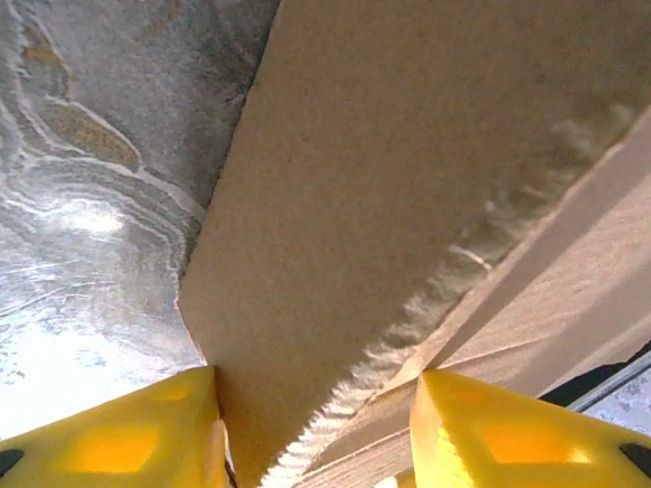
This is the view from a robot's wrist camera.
For the jaws to point directly at the paper box near (430,125), the camera frame direction is up.
From the hand's current position, the paper box near (430,125) is to the right.
In camera coordinates, the paper box near (430,125) has a depth of 5.3 cm.
